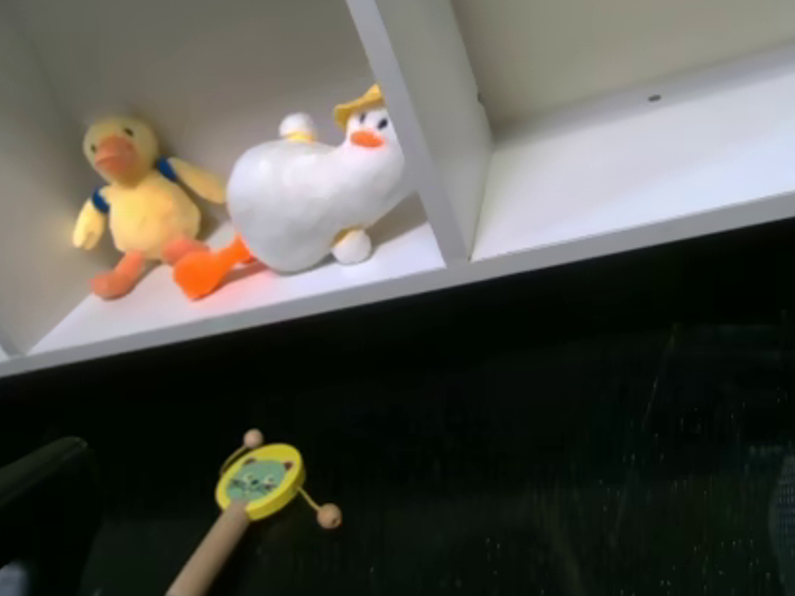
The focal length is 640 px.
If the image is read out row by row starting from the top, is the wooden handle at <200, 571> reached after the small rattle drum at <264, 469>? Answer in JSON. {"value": "yes"}
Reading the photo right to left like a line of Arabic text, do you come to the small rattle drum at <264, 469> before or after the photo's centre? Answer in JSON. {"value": "after"}
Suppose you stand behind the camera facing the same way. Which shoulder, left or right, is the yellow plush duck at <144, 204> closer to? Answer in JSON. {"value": "left"}
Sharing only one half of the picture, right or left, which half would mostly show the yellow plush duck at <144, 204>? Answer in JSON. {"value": "left"}
